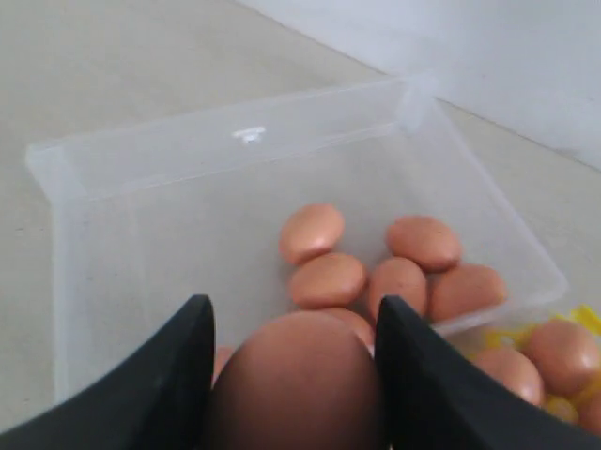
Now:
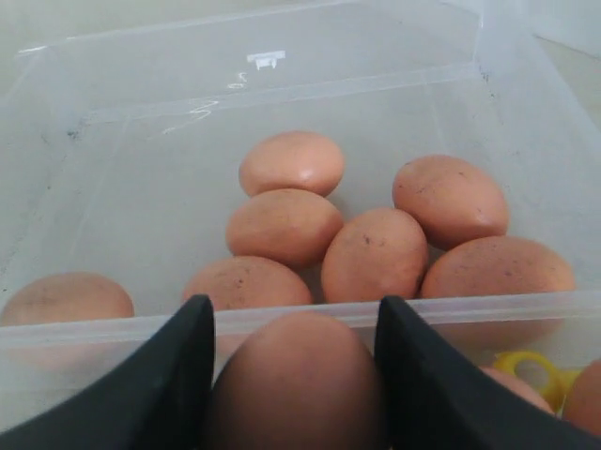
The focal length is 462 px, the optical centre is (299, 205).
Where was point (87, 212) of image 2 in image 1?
[143, 297]
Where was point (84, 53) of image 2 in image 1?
[86, 150]
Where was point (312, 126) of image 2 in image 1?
[295, 189]
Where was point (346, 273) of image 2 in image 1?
hidden
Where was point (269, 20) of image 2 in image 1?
[253, 111]
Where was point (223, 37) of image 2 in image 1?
[215, 126]
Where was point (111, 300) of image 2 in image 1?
hidden
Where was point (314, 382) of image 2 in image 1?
moved
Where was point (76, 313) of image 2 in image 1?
hidden
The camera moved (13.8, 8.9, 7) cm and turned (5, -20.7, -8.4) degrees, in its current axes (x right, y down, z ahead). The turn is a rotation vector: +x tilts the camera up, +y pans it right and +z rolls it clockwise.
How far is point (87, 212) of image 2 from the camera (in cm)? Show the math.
Match in image 1: (143, 297)
Lens distortion: small
With the camera's turn undone = (143, 297) rotated by (-5, 20.7, 8.4) degrees = (300, 322)
Disparity in x = 300 - 87 = 213 px
Pixels from centre = 300 - 299 = 1 px
Depth = (focal length · move right - pixels from centre · move ahead) / disparity = (462 · 13.8 - 1 · 7) / 213 = (6375.6 - 7) / 213 = 6368.6 / 213 = 29.9 cm
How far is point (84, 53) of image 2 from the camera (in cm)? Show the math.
Match in image 1: (86, 150)
Lens distortion: small
With the camera's turn undone = (86, 150) rotated by (-5, 20.7, 8.4) degrees = (273, 178)
Disparity in x = 273 - 84 = 189 px
Pixels from centre = 273 - 299 = -26 px
Depth = (focal length · move right - pixels from centre · move ahead) / disparity = (462 · 13.8 - (-26) · 7) / 189 = (6375.6 - (-182)) / 189 = 6557.6 / 189 = 34.7 cm
